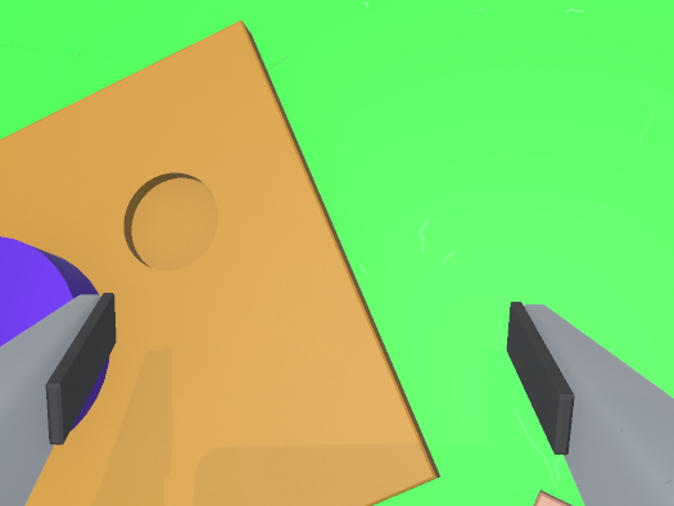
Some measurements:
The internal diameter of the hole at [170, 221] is 2.4 centimeters.
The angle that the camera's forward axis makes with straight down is 16°.
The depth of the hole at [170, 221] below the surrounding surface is 0.5 centimeters.
